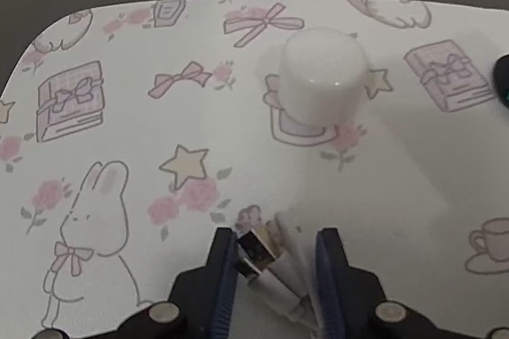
A gripper closing on the white round container needs an opening of about 3.4 centimetres.
The patterned mat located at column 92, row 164 appears at a camera distance of 14.4 centimetres.
Measured from the camera, the white round container is 13.6 centimetres away.
